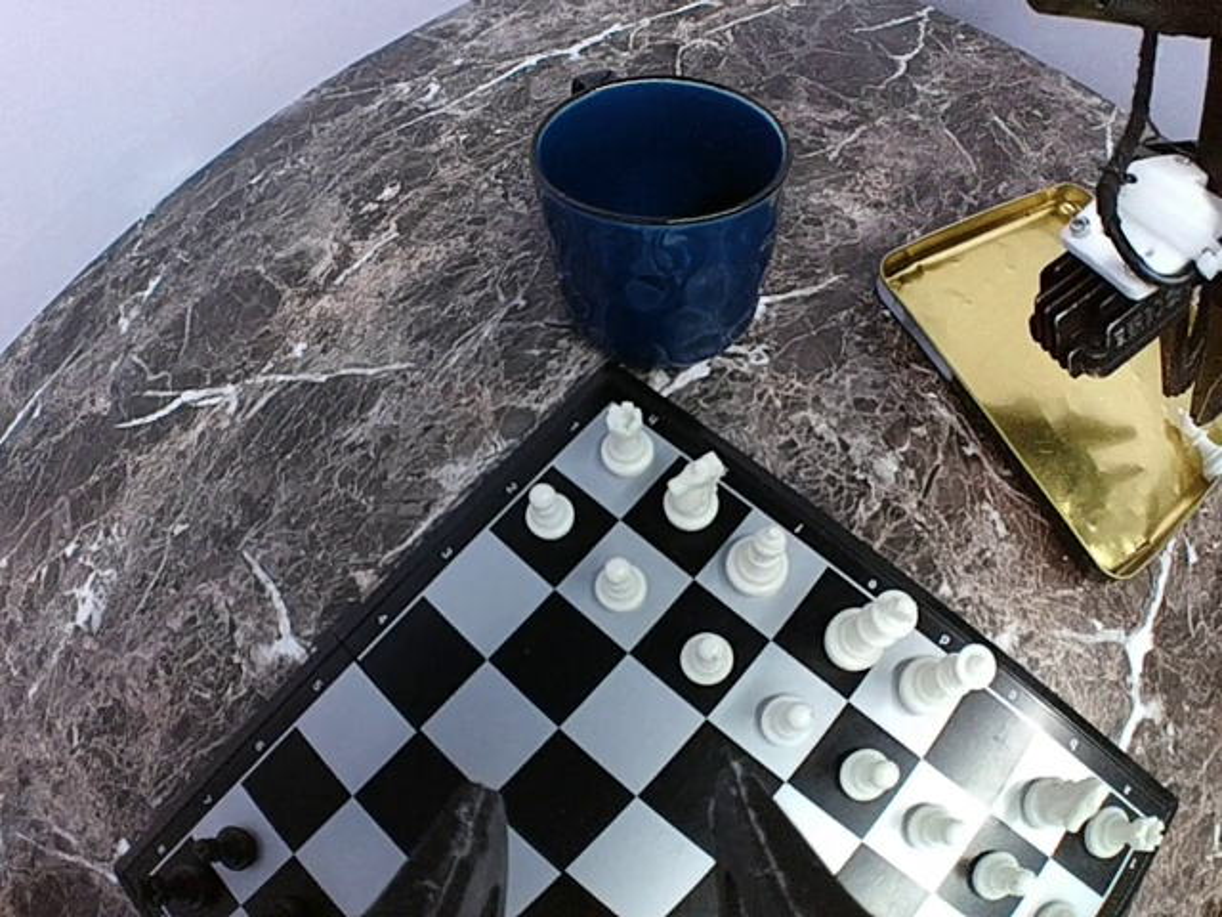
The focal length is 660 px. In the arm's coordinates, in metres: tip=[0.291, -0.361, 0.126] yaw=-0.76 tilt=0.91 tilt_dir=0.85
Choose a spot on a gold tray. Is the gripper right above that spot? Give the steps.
Gold tray: at (1100, 444)
Spot straight below the gripper: (627, 797)
Offset right in the picture ≈ 0.211 m
Offset up in the picture ≈ 0.116 m
Picture right, in the arm's axes = (cos(yaw), sin(yaw)) = (cos(-0.76), sin(-0.76)) = (0.725, -0.689)
Picture up, in the arm's axes = (-sin(yaw), cos(yaw)) = (0.689, 0.725)
Move = offset right * picture right + offset up * picture up = 0.211 * (0.725, -0.689) + 0.116 * (0.689, 0.725) = (0.233, -0.061) m
Target = tip + move = (0.291, -0.361) + (0.233, -0.061) = (0.524, -0.422) m
Length of the move = sqrt(0.233^2 + (-0.061)^2) = 0.241 m
Lined up (within 0.02 m)? 0.241 >= 0.02, so no
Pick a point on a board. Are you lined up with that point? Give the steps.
Board: at (482, 669)
Spot straight below the gripper: (627, 797)
Offset right in the picture ≈ -0.046 m
Offset up in the picture ≈ 0.041 m
Picture right, in the arm's axes = (cos(yaw), sin(yaw)) = (cos(-0.76), sin(-0.76)) = (0.725, -0.689)
Picture up, in the arm's axes = (-sin(yaw), cos(yaw)) = (0.689, 0.725)
Move = offset right * picture right + offset up * picture up = -0.046 * (0.725, -0.689) + 0.041 * (0.689, 0.725) = (-0.005, 0.061) m
Target = tip + move = (0.291, -0.361) + (-0.005, 0.061) = (0.286, -0.300) m
Length of the move = sqrt((-0.005)^2 + 0.061^2) = 0.061 m
Lined up (within 0.02 m)? 0.061 >= 0.02, so no
